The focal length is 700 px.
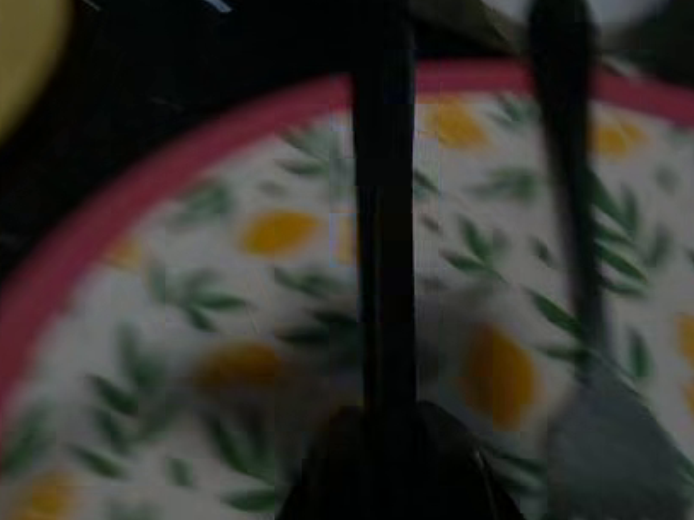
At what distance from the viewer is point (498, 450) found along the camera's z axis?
0.431ft

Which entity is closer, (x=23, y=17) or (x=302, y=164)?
(x=302, y=164)

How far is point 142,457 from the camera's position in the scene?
0.135 metres

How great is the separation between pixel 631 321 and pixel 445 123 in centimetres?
7.0

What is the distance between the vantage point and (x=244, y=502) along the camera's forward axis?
0.129 metres

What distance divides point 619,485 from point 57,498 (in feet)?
0.352

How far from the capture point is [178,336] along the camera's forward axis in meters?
0.151

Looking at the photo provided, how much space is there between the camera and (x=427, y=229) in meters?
0.161

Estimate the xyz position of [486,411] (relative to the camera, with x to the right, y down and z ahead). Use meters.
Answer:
(0.028, 0.031, 0.136)

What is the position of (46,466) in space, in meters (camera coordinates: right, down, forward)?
(-0.061, 0.042, 0.134)

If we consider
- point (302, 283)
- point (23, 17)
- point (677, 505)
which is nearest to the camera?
point (677, 505)

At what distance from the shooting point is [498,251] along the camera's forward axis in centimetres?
15.6

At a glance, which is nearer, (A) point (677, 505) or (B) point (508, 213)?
(A) point (677, 505)

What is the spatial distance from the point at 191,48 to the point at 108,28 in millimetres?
38

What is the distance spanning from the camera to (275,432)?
0.449 ft

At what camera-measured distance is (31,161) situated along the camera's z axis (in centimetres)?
20.8

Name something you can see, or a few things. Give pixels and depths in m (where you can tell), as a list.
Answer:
- dark utensil [382, 140]
- fork [602, 449]: 0.128 m

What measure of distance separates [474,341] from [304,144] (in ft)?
0.232
